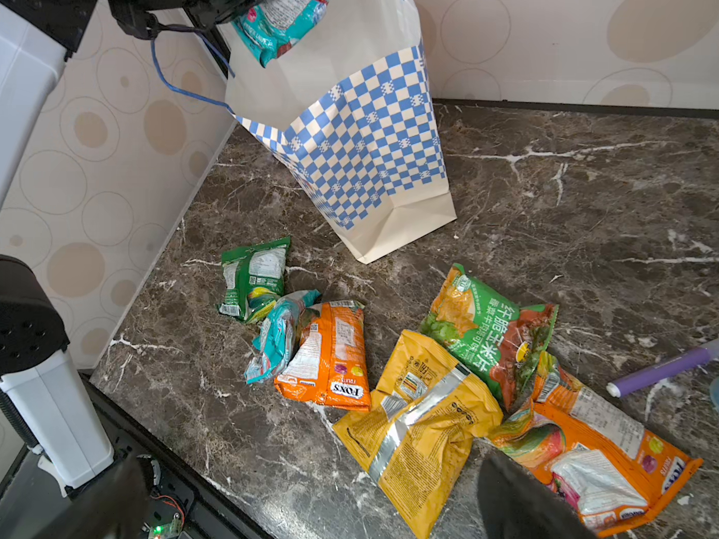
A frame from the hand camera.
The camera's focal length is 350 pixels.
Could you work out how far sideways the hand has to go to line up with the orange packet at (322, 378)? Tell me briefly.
From here, 0.011 m to the right.
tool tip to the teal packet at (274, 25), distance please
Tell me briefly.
0.388 m, roughly.
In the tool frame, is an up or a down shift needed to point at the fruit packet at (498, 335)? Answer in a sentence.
Move the gripper down.
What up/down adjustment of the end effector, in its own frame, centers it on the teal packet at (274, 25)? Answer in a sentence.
Move 0.146 m up.
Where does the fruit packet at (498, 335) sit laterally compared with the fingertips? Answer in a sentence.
I'd say 0.219 m to the right.
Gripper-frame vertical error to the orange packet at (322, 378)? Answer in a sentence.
Move 0.227 m down.
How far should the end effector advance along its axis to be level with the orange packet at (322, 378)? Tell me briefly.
Around 0.297 m forward.
